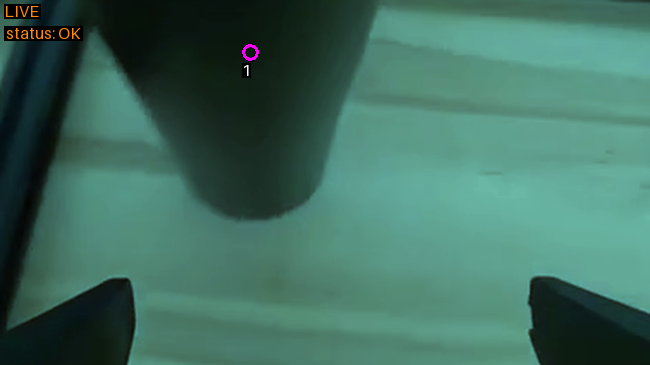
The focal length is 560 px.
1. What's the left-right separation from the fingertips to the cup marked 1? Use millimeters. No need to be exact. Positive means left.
18
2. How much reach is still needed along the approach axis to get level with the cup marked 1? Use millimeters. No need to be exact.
26
